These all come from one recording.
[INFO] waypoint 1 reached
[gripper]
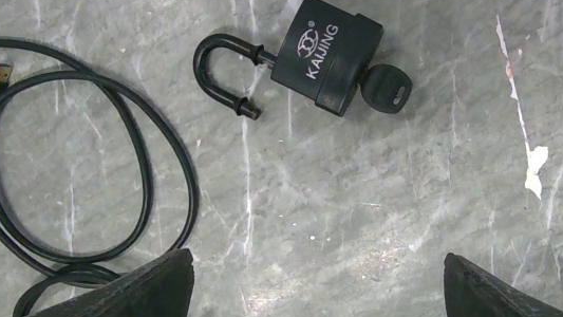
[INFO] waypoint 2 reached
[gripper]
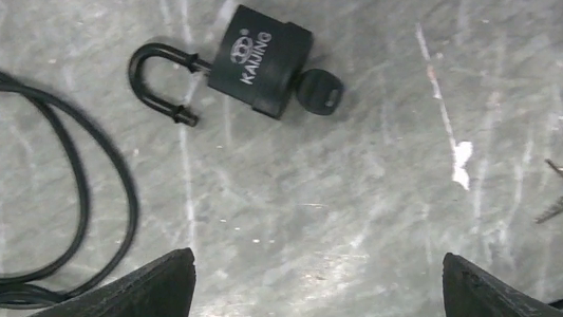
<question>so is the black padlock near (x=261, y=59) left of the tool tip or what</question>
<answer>Yes</answer>
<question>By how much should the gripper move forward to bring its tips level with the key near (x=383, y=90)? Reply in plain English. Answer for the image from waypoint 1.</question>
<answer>Measured along the approach axis, the fingertips are short of the key near (x=383, y=90) by 14.0 centimeters.</answer>
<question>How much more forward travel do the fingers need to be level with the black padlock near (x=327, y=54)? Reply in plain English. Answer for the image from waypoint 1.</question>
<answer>Along the gripper's pointing direction, the black padlock near (x=327, y=54) lies ahead of the fingertips by 14.9 centimeters.</answer>
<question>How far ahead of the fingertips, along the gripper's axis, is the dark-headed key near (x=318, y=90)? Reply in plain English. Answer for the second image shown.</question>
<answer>The axial distance from the jaws to the dark-headed key near (x=318, y=90) is 15.2 centimeters.</answer>
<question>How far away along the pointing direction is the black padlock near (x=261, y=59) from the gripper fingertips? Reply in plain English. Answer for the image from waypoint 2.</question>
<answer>The fingertips would draw level with the black padlock near (x=261, y=59) after a forward move of 15.6 centimeters.</answer>
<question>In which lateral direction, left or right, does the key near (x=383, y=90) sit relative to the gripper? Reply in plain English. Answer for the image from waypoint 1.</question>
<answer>To center on the key near (x=383, y=90), the arm must translate right.</answer>
